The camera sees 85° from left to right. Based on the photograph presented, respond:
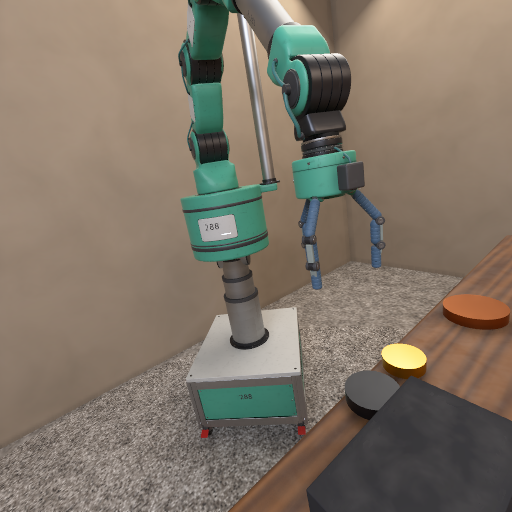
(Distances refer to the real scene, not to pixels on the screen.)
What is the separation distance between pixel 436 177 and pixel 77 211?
2.515 meters

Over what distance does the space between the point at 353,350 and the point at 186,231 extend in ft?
4.205

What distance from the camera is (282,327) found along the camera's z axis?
55.66 inches

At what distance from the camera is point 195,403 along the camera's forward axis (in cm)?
119.1

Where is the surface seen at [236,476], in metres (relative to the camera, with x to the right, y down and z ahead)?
(-0.074, 0.841, 1.060)

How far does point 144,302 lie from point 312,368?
1082mm

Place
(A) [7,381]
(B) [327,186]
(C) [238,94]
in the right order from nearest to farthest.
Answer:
(B) [327,186]
(A) [7,381]
(C) [238,94]

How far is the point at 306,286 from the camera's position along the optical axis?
2629 millimetres

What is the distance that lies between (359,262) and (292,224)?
1.020 meters

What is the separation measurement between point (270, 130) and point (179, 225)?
106.4 cm

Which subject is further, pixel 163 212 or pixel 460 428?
pixel 163 212

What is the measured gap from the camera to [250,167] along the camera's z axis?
6.916ft

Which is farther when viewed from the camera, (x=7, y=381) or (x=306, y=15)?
(x=306, y=15)

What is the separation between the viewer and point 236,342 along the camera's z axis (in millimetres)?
1319

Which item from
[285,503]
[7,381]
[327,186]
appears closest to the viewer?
[285,503]

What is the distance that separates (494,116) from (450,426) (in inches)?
91.65

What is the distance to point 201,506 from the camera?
0.981 metres

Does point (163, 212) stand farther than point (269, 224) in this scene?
No

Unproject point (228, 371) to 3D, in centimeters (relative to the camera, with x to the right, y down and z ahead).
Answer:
(-11.5, 48.2, 115.9)

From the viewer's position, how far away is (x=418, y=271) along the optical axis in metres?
2.528

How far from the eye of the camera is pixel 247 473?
1.064 m

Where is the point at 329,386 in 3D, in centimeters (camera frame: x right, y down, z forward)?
(37.2, 66.1, 140.8)

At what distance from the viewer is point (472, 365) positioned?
45.6cm
